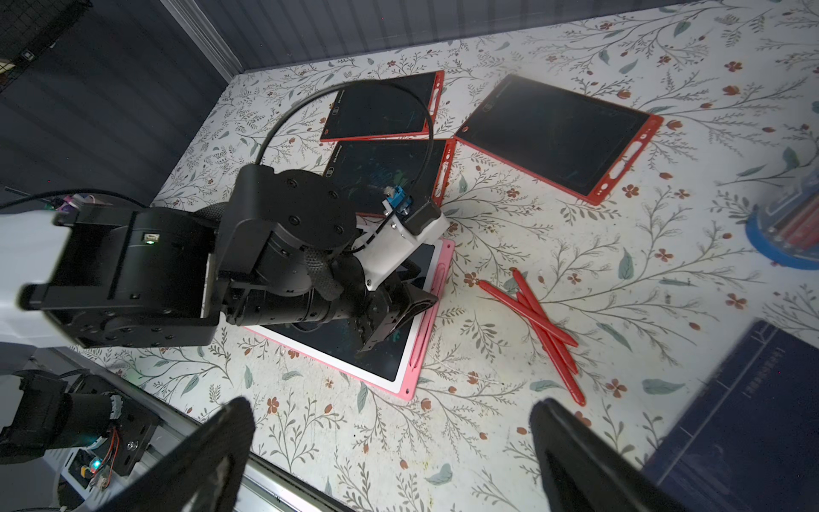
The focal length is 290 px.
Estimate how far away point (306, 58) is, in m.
0.74
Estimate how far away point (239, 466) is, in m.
0.09
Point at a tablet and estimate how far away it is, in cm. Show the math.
Position in the image: (564, 135)
Opposite edges: (488, 96), (632, 163)
Apparent size = sqrt((632 - 488)^2 + (163 - 96)^2) = 159 px
Actual size ≈ 22.1 cm
Depth = focal length * actual size / apparent size = 290 * 22.1 / 159 = 40.3 cm
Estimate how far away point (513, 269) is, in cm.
33.9
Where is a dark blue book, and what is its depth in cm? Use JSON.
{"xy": [738, 455], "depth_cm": 21.7}
